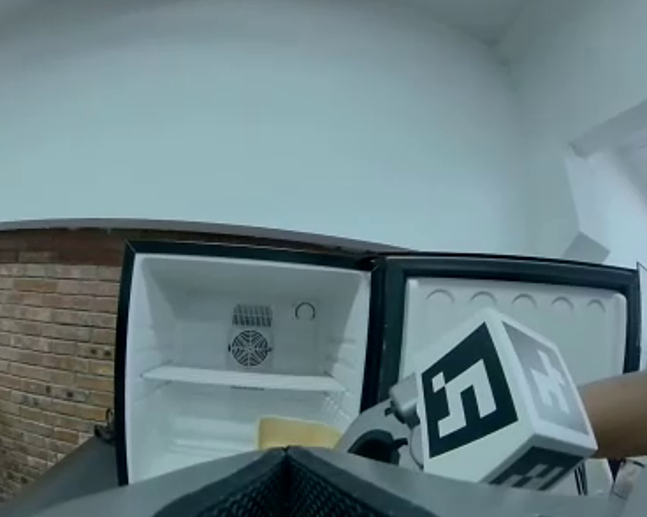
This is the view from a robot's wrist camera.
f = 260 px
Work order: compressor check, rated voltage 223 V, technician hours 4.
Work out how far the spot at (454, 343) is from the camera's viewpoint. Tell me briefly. Depth: 0.13 meters.
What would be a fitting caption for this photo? An open fridge in front of a brick and white wall, seen from a gripper's camera.
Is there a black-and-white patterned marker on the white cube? Yes, the cube has black-and-white square patterns on its faces.
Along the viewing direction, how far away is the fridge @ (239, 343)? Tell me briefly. Roughly 0.56 meters from the viewpoint.
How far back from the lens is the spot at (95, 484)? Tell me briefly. Somewhere near 0.28 meters.
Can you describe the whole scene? A small fridge with a dark frame and white interior stands open, with one shelf and a yellow object in its lower part. In front of it on the right is a white cube with black-and-white markers, with part of someone's arm behind it. Behind are a brick wall on the left and a tall, plain white wall above.
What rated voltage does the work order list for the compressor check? The work order lists a rated voltage of 223 V.
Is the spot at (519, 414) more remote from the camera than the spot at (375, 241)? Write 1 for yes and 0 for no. 0
